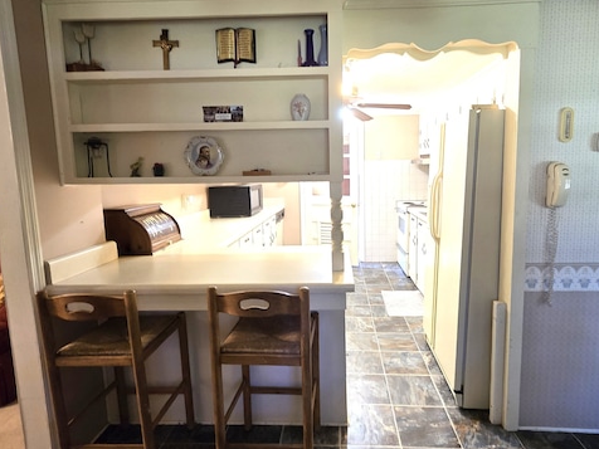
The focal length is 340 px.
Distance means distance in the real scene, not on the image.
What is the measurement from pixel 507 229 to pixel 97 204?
221 cm

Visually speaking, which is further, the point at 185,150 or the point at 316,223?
the point at 316,223

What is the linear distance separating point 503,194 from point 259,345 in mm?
1419

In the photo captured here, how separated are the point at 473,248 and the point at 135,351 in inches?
66.7

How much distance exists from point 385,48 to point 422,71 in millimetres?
1107

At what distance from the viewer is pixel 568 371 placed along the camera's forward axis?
168 cm

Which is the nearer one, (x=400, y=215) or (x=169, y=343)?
(x=169, y=343)

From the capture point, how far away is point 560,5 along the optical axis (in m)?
1.43

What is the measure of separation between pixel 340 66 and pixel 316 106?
9.0 inches

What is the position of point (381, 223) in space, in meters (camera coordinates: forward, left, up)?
(4.88, -1.24, 0.03)

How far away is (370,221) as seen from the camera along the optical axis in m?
4.89

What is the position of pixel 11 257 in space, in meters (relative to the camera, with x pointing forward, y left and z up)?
(1.55, 1.20, -0.13)

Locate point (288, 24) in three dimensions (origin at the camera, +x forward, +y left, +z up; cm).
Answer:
(161, 4, 98)

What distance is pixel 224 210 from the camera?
3615 millimetres

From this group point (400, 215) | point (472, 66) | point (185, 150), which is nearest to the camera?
point (185, 150)

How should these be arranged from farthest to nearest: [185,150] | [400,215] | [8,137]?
[400,215], [185,150], [8,137]

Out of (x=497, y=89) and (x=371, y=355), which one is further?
(x=371, y=355)

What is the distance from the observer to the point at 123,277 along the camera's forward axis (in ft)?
5.63

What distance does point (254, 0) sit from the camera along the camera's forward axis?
1500 mm

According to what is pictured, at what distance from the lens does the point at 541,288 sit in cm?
164

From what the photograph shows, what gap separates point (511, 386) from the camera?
5.62ft

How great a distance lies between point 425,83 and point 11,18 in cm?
273

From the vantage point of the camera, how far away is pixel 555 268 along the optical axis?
1.61 meters
